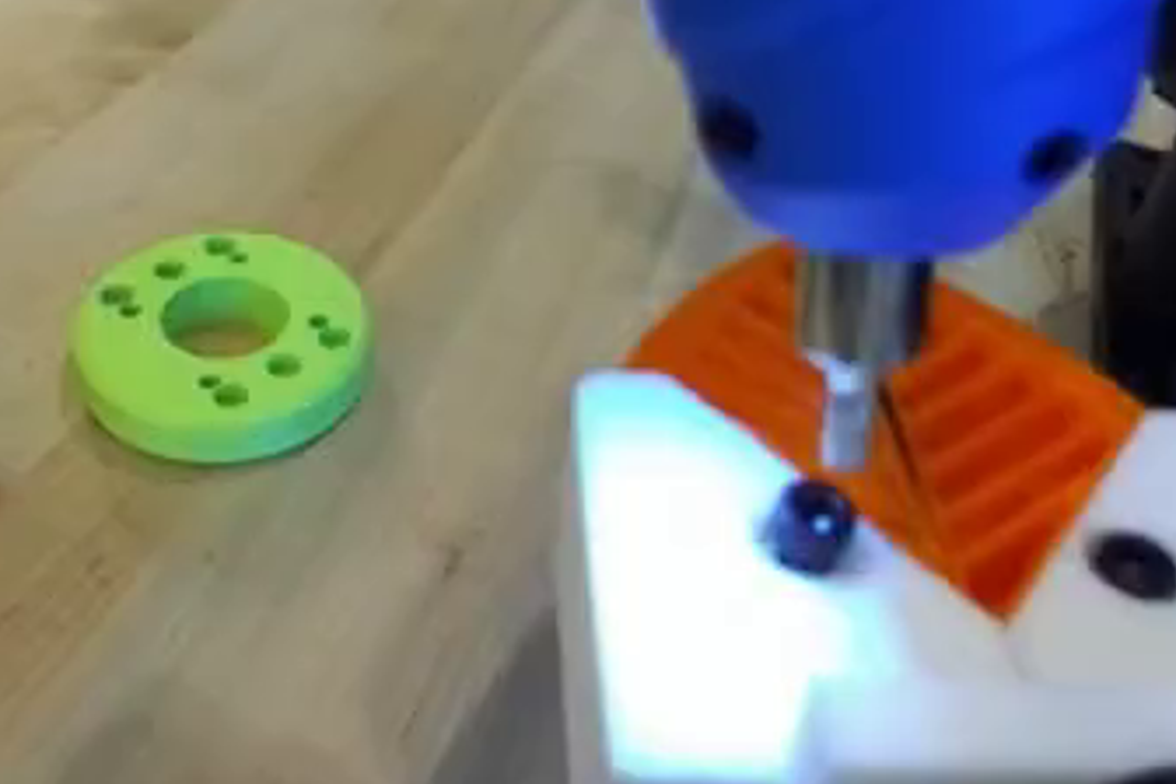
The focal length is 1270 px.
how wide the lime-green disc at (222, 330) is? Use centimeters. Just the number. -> 9
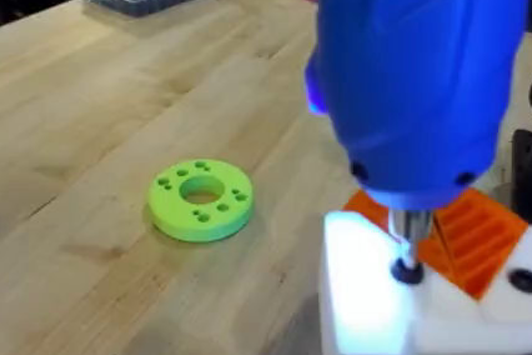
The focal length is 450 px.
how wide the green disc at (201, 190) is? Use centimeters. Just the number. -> 9
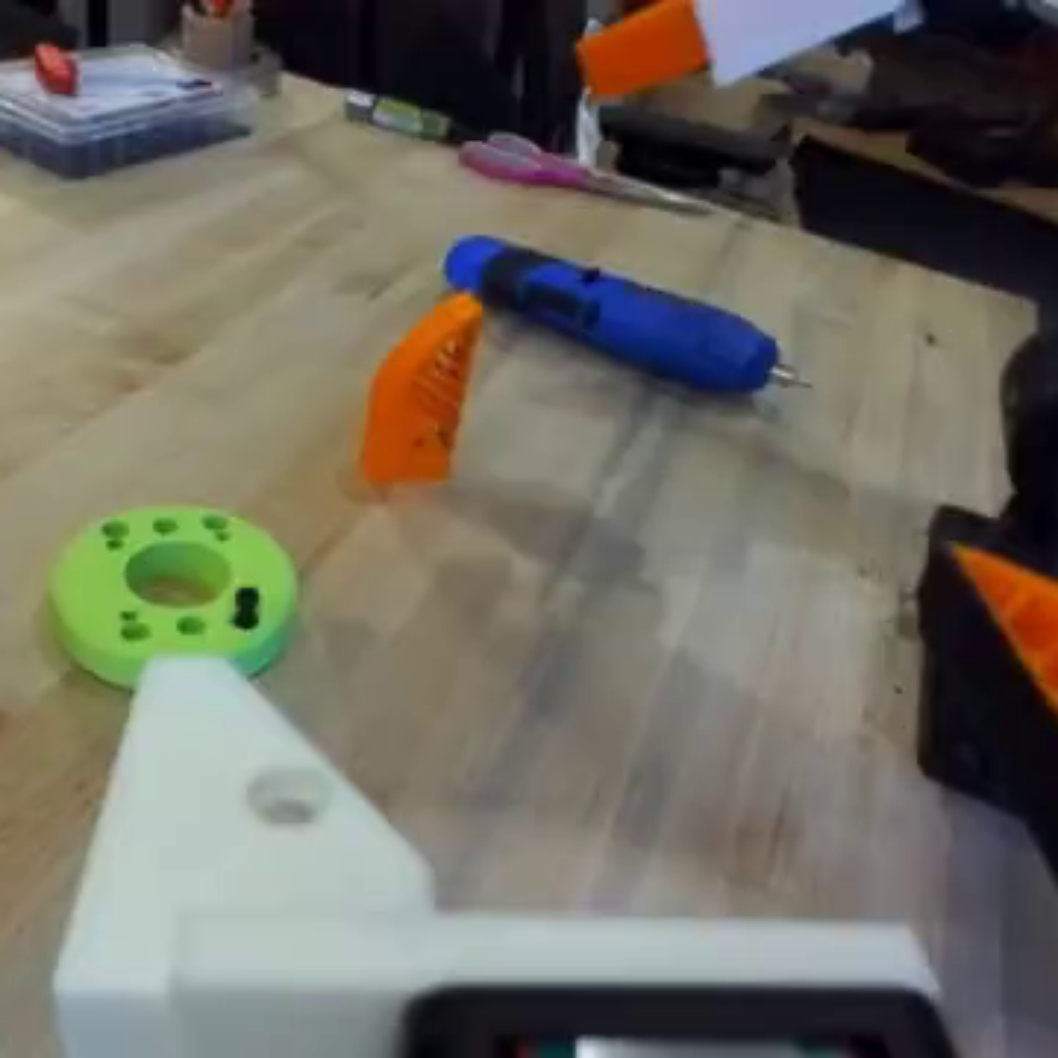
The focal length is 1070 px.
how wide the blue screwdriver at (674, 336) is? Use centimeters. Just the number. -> 4
